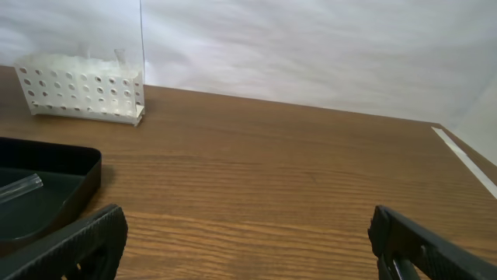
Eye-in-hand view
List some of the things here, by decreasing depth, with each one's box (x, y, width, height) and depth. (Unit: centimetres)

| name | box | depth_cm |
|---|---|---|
| clear plastic tube | [114, 49, 14, 22] | 56.0 |
| white perforated rack | [15, 54, 129, 72] | 40.9 |
| black tray | [0, 138, 102, 119] | 32.3 |
| clear plastic tube | [0, 173, 43, 31] | 29.8 |

